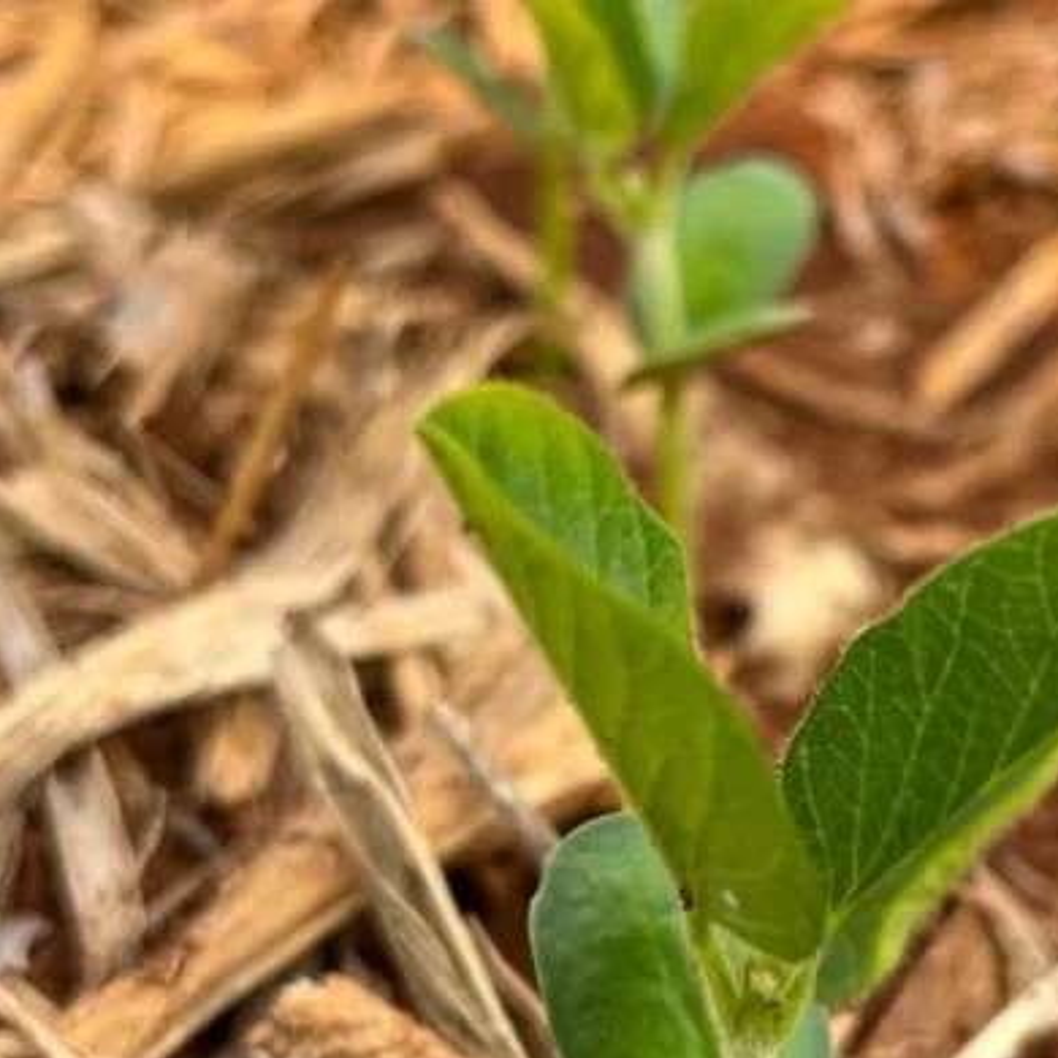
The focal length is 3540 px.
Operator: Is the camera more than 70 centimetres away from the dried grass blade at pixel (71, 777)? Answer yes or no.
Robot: no
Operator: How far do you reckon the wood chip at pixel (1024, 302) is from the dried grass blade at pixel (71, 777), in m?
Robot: About 0.152 metres.
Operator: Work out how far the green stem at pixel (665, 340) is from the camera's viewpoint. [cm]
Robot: Looks like 36.4 centimetres.
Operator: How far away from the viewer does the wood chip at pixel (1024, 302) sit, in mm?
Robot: That's 437 millimetres.
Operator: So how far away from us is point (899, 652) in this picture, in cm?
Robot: Depth: 26.1 centimetres.
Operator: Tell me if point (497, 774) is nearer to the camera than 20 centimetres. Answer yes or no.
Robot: no
